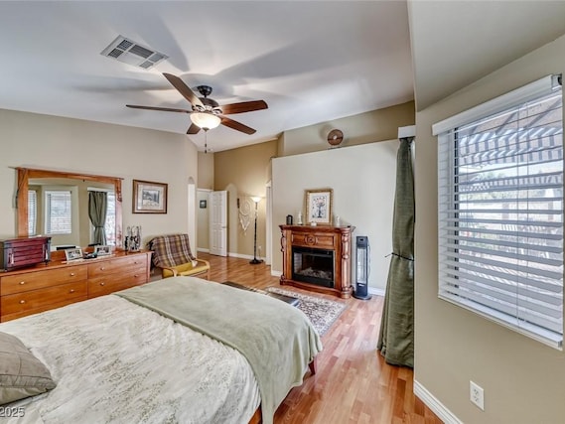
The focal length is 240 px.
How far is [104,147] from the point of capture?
11.8 feet

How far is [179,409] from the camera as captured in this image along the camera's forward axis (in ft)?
3.06

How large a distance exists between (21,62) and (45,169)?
1.51m

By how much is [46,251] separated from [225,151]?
451 centimetres

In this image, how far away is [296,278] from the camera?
4.27 metres

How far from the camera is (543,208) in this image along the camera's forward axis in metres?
1.05

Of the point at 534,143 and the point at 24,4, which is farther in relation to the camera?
the point at 24,4

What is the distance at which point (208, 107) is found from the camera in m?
2.53

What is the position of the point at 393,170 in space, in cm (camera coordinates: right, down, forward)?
(171, -64, 359)

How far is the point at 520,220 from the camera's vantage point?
3.77 feet

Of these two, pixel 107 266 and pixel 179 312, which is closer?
pixel 179 312

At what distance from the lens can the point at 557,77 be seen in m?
0.99

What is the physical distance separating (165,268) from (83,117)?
7.97ft

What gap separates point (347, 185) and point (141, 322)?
3386 mm

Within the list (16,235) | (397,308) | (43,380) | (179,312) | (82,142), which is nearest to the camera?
(43,380)

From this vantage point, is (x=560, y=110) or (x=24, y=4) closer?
(x=560, y=110)

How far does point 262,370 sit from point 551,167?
1.71m

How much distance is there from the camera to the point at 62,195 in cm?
325

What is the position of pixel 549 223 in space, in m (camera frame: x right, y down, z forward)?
(1.19, 0.05, 1.03)

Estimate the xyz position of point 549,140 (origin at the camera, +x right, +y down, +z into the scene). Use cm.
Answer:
(120, -32, 103)

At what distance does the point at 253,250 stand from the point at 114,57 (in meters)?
4.84

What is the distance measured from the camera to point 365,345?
239 cm

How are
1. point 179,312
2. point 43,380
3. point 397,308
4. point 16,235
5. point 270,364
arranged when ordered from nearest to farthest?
1. point 43,380
2. point 270,364
3. point 179,312
4. point 397,308
5. point 16,235
